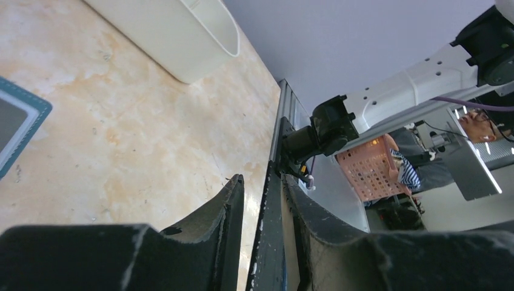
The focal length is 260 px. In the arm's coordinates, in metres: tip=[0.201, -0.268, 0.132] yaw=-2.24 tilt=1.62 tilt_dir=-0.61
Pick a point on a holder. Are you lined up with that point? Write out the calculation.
Holder: pixel (18, 124)
Going straight down, the gripper lands at: (136, 241)
Error right in the image ≈ -0.106 m
Error up in the image ≈ 0.027 m
Image right, in the arm's axes = (cos(yaw), sin(yaw)) = (cos(-2.24), sin(-2.24)) = (-0.620, -0.784)
Image up, in the arm's axes = (-sin(yaw), cos(yaw)) = (0.784, -0.620)
Move = error right · image right + error up · image up = -0.106 · (-0.620, -0.784) + 0.027 · (0.784, -0.620) = (0.087, 0.066) m
Target = tip + move = (0.201, -0.268) + (0.087, 0.066) = (0.288, -0.202) m
Length of the move = √(0.087² + 0.066²) = 0.109 m
Lined up (within 0.02 m)? 0.109 ≥ 0.02, so no
